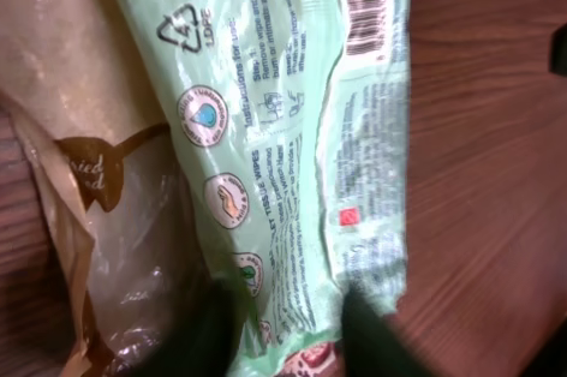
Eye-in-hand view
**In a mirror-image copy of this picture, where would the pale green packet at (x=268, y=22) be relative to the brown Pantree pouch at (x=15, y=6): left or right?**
Left.

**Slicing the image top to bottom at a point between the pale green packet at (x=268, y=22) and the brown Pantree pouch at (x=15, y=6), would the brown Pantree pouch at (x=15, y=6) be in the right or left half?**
Left.

